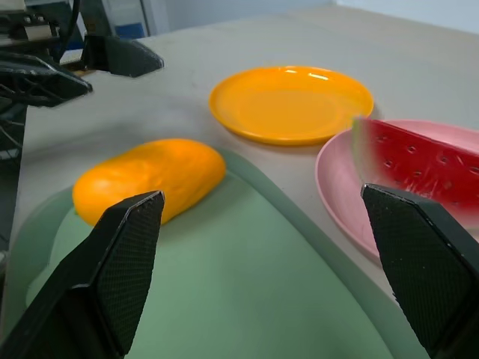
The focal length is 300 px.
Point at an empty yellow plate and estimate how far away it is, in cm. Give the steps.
Pixel: (293, 102)
Edges: (209, 106), (373, 106)
Size in pixels = 373 − 209 = 164 px
Real size ≈ 18.9 cm
Distance = focal length × real size ÷ size in pixels = 300 × 18.9 ÷ 164 = 34.6 cm
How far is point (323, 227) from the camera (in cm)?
21.9
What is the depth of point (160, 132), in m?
0.337
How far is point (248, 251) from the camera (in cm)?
20.6
